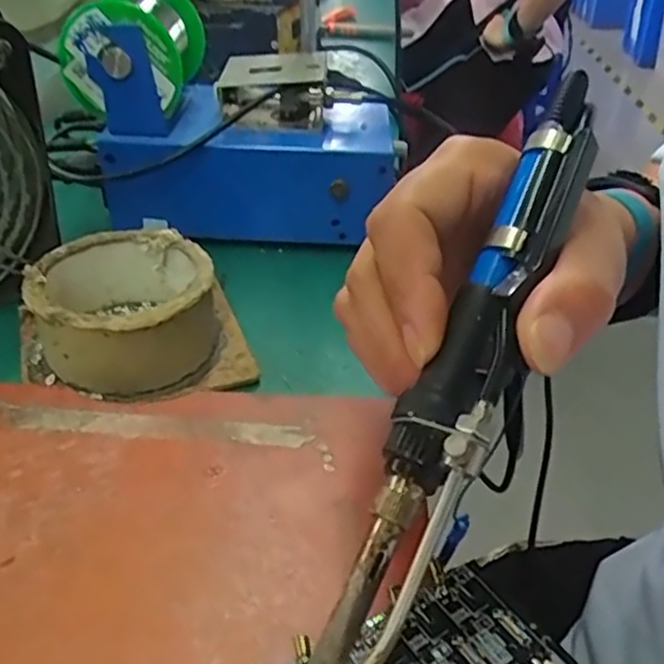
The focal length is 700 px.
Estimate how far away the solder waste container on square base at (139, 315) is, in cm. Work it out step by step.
Opposite edges: (21, 362), (256, 362)
Physical span ≈ 11.7 cm
Span in the image = 256 − 21 = 235 px
Depth = focal length × physical span / span in the image = 700 × 11.7 / 235 = 34.9 cm
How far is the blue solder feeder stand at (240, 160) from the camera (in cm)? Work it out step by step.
Opposite edges: (98, 135), (396, 170)
Physical span ≈ 19.5 cm
Span in the image = √((396 − 98)² + (170 − 135)²) = 300 px
Depth = focal length × physical span / span in the image = 700 × 19.5 / 300 = 45.5 cm
